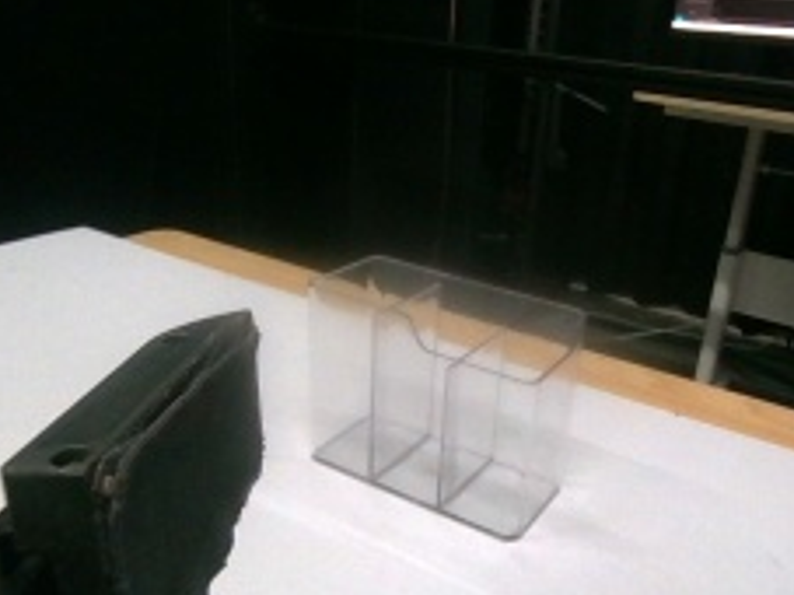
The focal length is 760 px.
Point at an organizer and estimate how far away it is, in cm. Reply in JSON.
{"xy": [435, 449], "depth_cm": 36.4}
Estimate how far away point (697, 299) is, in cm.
214.6
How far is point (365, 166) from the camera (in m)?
1.529
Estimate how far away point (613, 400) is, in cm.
50.5
